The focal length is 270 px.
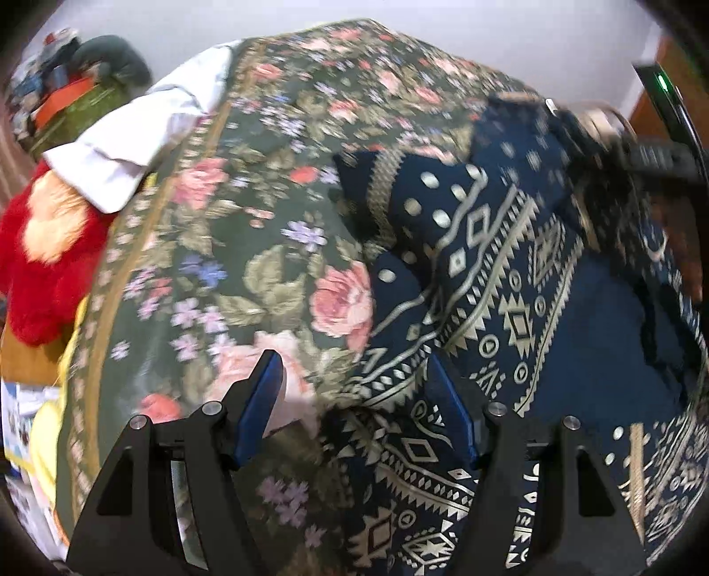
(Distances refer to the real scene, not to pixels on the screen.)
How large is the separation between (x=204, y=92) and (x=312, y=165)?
0.306m

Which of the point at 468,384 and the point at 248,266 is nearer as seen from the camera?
the point at 468,384

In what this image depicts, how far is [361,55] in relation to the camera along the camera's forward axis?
332 millimetres

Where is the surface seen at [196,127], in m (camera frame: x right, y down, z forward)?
(-0.185, -0.185, 0.239)

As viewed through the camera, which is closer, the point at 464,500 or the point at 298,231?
the point at 464,500

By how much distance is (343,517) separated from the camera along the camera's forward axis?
9.7cm

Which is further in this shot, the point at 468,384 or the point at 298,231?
the point at 298,231

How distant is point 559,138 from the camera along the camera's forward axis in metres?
0.140

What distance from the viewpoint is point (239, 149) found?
0.197m

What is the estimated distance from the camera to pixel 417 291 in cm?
16.3

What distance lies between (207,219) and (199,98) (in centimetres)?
32.1

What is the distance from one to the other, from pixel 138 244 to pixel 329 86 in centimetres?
31.1

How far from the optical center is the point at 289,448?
0.112 meters

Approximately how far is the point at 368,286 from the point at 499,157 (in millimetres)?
130

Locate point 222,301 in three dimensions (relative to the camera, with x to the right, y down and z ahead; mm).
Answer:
(-73, 9, 139)

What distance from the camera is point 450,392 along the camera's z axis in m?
0.084

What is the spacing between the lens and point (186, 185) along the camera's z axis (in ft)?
0.568

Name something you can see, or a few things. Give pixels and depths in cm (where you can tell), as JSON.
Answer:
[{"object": "large navy garment", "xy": [509, 319]}, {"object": "dark floral bedspread", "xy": [248, 247], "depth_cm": 16.4}, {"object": "red plush toy", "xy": [44, 262]}, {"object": "white cloth", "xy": [142, 129]}]
